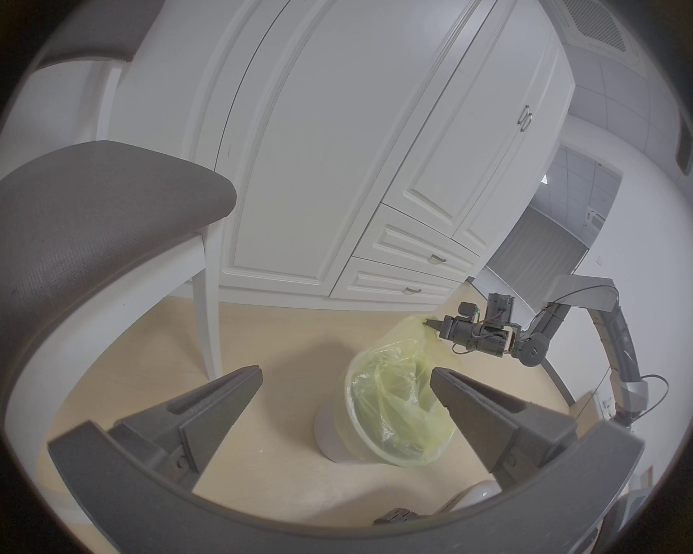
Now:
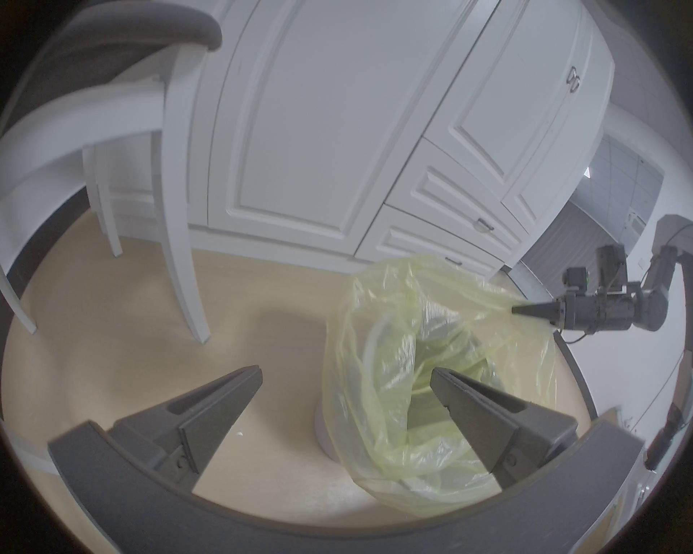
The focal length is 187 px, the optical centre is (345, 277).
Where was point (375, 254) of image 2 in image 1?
[347, 293]
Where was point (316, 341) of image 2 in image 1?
[306, 372]
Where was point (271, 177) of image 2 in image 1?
[259, 244]
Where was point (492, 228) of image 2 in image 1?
[444, 260]
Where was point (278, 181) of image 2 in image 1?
[266, 246]
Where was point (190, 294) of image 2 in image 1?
[215, 353]
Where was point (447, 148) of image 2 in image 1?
[401, 208]
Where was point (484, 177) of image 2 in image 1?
[434, 223]
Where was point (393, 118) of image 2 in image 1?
[357, 192]
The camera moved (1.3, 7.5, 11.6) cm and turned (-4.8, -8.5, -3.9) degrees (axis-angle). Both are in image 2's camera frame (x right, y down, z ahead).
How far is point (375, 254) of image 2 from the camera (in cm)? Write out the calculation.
In image 1: (347, 293)
Lens distortion: small
Corrected for the turn = (347, 293) rotated by (4.8, 8.5, 3.9) degrees = (374, 278)
Shift in y = 278 − 254 = 24 px
Pixels from centre = 278 − 277 = 1 px
Depth = (focal length × move down − pixels from centre × move ahead) / shift = (187 × 7.5 − 1 × 11.6) / 24 = (1402.5 − 11.6) / 24 = 1390.9 / 24 = 58.0 cm
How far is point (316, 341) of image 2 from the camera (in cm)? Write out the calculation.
In image 1: (306, 372)
Lens distortion: too large to triangulate
Depth by eye ≈ 40.4 cm
